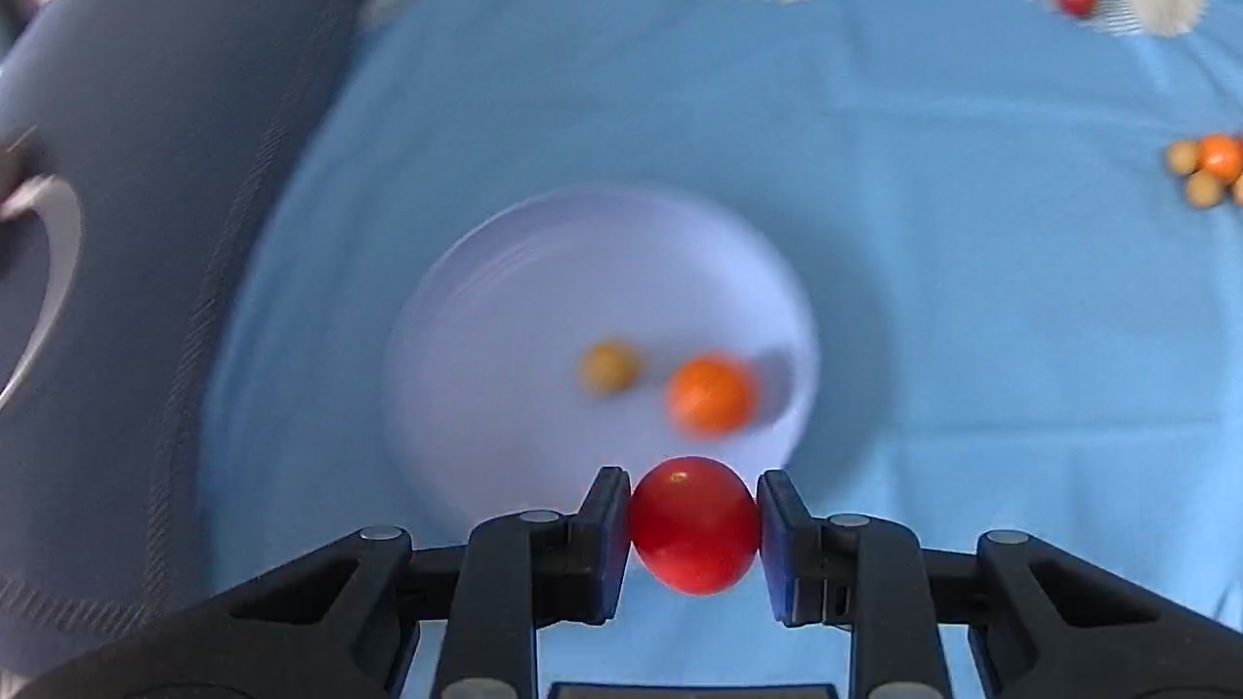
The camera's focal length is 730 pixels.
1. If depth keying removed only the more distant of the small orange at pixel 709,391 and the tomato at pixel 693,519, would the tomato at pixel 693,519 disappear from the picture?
No
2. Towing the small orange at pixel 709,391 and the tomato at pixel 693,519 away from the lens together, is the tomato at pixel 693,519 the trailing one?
Yes
